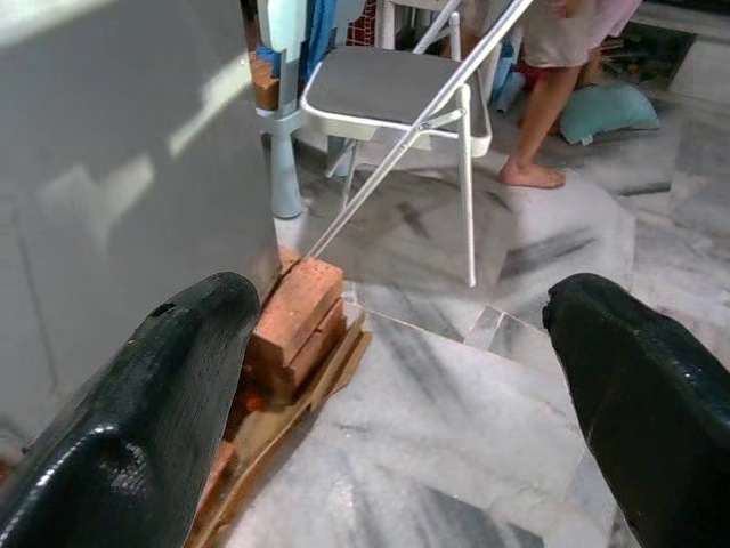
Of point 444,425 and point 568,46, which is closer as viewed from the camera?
point 444,425

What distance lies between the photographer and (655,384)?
6.8 centimetres

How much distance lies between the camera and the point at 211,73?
52.4 cm

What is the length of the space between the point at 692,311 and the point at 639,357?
127.8cm

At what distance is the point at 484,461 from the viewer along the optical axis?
85.3 cm

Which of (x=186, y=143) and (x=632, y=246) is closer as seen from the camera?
(x=186, y=143)

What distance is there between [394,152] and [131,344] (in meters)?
0.851

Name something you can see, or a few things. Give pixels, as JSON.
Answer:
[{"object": "person", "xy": [560, 80]}]

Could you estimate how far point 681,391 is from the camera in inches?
2.50

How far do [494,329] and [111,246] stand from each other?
0.827 metres

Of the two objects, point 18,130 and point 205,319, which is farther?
point 18,130

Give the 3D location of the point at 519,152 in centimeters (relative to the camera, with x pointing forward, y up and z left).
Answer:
(142.0, 35.4, -47.4)

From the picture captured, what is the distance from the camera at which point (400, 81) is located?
3.242 feet

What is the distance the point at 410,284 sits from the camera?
1.137 meters

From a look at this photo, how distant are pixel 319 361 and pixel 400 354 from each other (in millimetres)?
184

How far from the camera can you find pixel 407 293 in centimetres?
111.7

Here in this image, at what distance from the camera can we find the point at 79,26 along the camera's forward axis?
0.355 meters

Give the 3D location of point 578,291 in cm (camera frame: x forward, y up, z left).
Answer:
(9.3, -0.5, -4.3)
